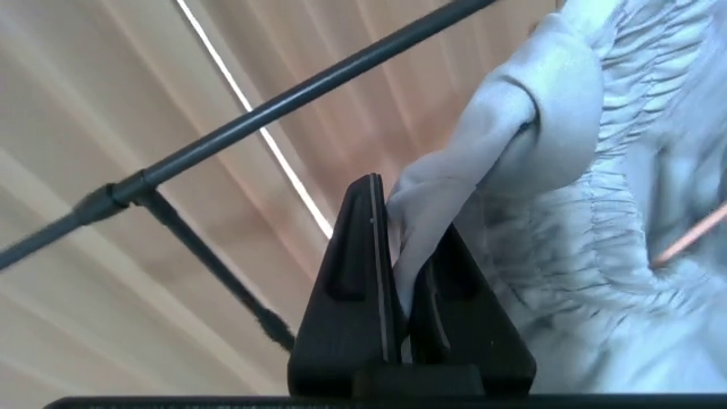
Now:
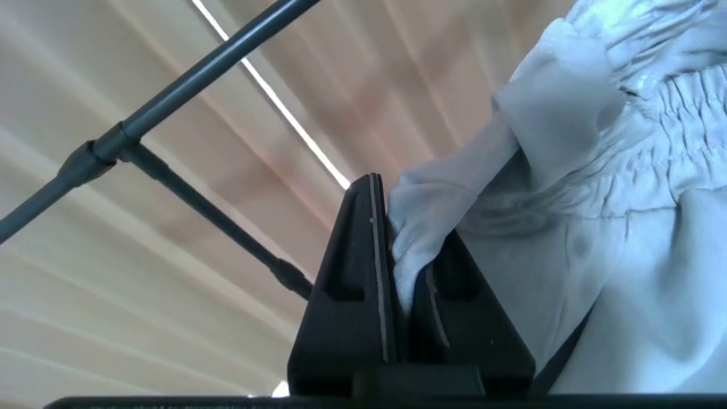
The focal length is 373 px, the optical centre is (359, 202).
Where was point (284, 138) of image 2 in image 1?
[280, 189]
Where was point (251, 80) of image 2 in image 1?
[259, 136]
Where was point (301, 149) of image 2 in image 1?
[295, 200]
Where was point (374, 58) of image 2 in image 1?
[373, 126]
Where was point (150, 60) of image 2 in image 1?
[165, 107]
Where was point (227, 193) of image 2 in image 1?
[217, 236]
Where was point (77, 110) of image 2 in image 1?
[86, 146]
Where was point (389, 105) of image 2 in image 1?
[382, 168]
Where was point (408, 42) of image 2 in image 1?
[404, 115]
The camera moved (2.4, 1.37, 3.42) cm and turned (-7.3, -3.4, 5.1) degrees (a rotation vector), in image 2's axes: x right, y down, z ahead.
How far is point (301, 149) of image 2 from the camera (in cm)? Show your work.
Same point in image 1: (295, 200)
Lens distortion: small
Corrected for the turn = (295, 200) rotated by (7.3, 3.4, -5.1) degrees = (315, 157)
Parallax in x = 315 - 301 = 14 px
Pixels from centre = 315 - 359 = -44 px
Depth = (focal length * move right - pixels from centre * move ahead) / parallax = (373 * 2.4 - (-44) * 3.42) / 14 = (895.2 - (-150.48)) / 14 = 1045.68 / 14 = 74.7 cm
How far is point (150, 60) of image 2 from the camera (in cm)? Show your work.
Same point in image 1: (165, 107)
Lens distortion: small
Corrected for the turn = (165, 107) rotated by (7.3, 3.4, -5.1) degrees = (176, 75)
Parallax in x = 176 - 150 = 26 px
Pixels from centre = 176 - 359 = -183 px
Depth = (focal length * move right - pixels from centre * move ahead) / parallax = (373 * 2.4 - (-183) * 3.42) / 26 = (895.2 - (-625.86)) / 26 = 1521.06 / 26 = 58.5 cm
